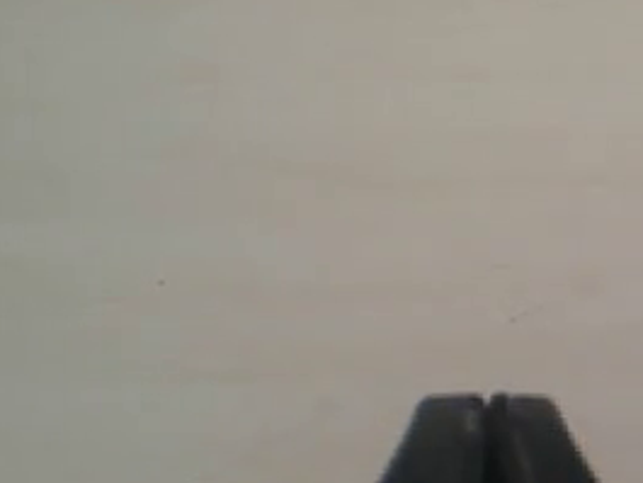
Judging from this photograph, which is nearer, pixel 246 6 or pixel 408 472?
pixel 408 472

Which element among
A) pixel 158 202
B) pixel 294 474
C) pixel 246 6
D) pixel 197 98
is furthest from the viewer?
pixel 246 6

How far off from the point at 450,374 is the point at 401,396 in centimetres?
1.6

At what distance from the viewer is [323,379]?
36.9 centimetres

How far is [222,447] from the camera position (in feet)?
1.164

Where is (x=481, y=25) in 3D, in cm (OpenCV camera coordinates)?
(7.0, -9.6, 52.1)

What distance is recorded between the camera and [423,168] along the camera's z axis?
0.445 meters

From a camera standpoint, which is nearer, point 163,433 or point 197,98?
point 163,433

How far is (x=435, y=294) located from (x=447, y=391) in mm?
43

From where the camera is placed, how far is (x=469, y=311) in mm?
383

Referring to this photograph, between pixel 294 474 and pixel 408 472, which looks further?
pixel 294 474

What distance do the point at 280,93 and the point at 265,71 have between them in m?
0.019

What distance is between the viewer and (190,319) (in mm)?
399

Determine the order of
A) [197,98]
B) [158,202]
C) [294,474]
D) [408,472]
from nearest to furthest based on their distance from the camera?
[408,472] < [294,474] < [158,202] < [197,98]

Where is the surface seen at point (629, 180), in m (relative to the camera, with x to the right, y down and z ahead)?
(0.112, -0.022, 0.424)

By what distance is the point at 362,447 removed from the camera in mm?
347

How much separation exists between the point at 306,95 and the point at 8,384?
0.565 ft

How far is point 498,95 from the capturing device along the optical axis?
1.566 feet

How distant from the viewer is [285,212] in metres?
0.435

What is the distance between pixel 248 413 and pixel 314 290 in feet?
0.179

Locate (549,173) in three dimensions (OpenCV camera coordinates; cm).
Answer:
(8.4, -2.5, 43.3)

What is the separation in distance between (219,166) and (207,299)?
74mm

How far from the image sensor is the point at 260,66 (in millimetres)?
514
